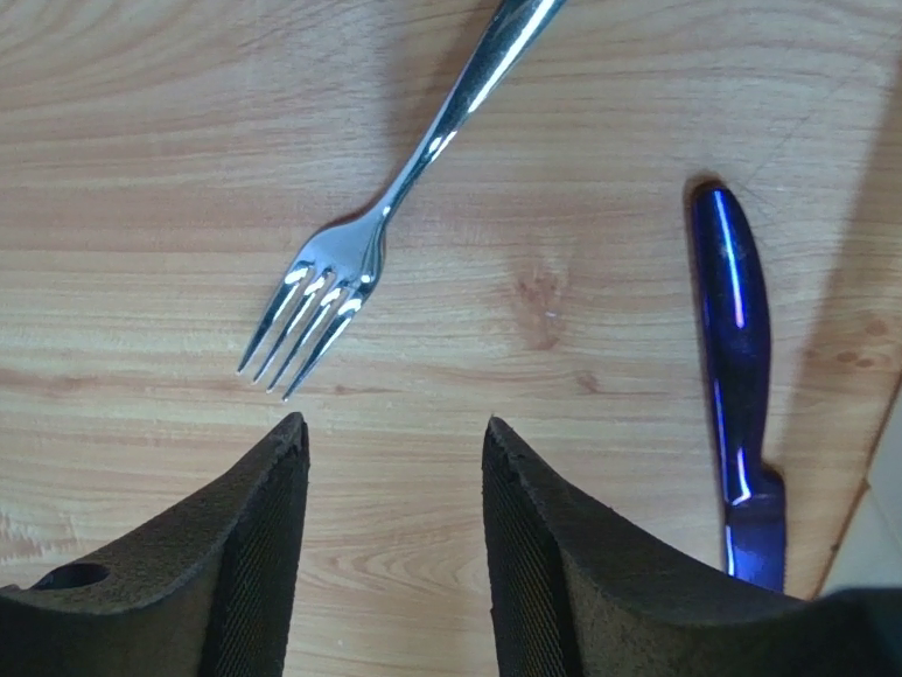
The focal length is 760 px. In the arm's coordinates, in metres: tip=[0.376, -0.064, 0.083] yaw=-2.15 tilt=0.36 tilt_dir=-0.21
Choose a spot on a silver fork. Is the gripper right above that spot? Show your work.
Silver fork: at (412, 175)
Where the gripper would land: (433, 268)
Error right in the picture ≈ -0.006 m
Error up in the picture ≈ 0.028 m
Picture right, in the arm's axes = (cos(yaw), sin(yaw)) = (cos(-2.15), sin(-2.15)) = (-0.547, -0.837)
Picture up, in the arm's axes = (-sin(yaw), cos(yaw)) = (0.837, -0.547)
Move = error right * picture right + error up * picture up = -0.006 * (-0.547, -0.837) + 0.028 * (0.837, -0.547) = (0.027, -0.010) m
Goal = tip + move = (0.376, -0.064) + (0.027, -0.010) = (0.403, -0.074) m
Distance to move = sqrt(0.027^2 + (-0.010)^2) = 0.029 m
Lined up (within 0.02 m)? 0.029 >= 0.02, so no
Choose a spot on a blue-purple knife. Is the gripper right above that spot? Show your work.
Blue-purple knife: at (732, 349)
Where the gripper would land: (433, 268)
Error right in the picture ≈ 0.083 m
Error up in the picture ≈ -0.016 m
Picture right, in the arm's axes = (cos(yaw), sin(yaw)) = (cos(-2.15), sin(-2.15)) = (-0.547, -0.837)
Picture up, in the arm's axes = (-sin(yaw), cos(yaw)) = (0.837, -0.547)
Move = error right * picture right + error up * picture up = 0.083 * (-0.547, -0.837) + (-0.016) * (0.837, -0.547) = (-0.059, -0.061) m
Goal = tip + move = (0.376, -0.064) + (-0.059, -0.061) = (0.317, -0.125) m
Distance to move = sqrt((-0.059)^2 + (-0.061)^2) = 0.085 m
Lined up (within 0.02 m)? 0.085 >= 0.02, so no
